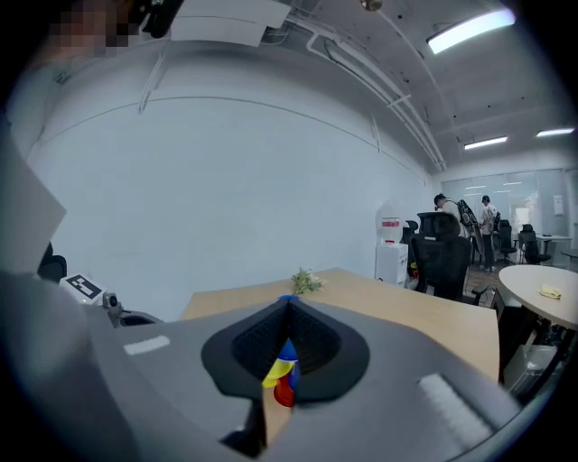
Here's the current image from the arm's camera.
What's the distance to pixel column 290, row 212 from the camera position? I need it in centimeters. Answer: 98.7
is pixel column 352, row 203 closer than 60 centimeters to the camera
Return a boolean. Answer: False
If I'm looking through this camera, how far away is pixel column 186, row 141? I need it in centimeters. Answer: 67.8
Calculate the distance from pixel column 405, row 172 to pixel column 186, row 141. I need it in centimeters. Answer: 306.7
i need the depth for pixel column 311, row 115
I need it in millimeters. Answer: 1074
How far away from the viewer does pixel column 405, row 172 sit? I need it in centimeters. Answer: 190.9
